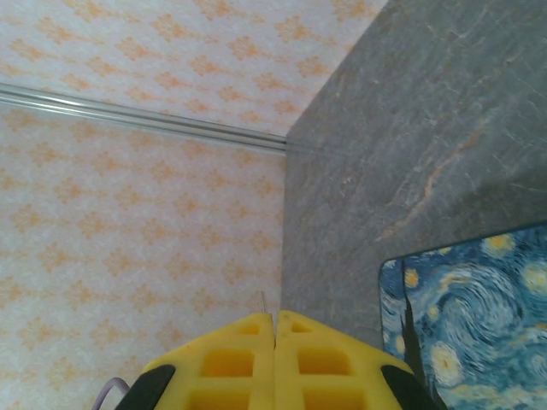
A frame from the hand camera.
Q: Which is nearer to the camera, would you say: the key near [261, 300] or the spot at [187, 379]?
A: the spot at [187, 379]
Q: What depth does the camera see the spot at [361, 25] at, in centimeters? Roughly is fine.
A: 50 cm
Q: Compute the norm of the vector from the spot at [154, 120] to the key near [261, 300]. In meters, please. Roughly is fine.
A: 0.49 m
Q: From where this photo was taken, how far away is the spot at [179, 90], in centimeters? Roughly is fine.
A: 70 cm
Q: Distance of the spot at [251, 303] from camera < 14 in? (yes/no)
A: no
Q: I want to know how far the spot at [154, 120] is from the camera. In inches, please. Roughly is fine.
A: 31 in
